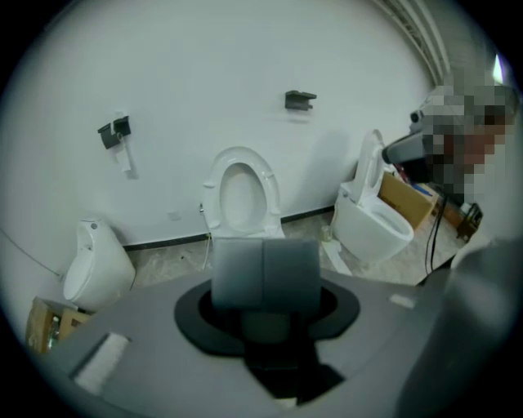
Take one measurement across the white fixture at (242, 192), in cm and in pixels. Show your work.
Physical span ~ 31.6 cm
Edge pixels: (203, 192), (278, 192)
Span in the image = 278 - 203 = 75 px
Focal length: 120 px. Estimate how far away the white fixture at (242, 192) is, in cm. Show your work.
Depth = focal length * physical span / span in the image = 120 * 31.6 / 75 = 50.6 cm
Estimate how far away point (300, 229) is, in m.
1.16
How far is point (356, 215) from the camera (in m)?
0.79
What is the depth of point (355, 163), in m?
1.04
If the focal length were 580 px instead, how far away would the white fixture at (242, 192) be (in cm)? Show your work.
Depth = focal length * physical span / span in the image = 580 * 31.6 / 75 = 244.4 cm
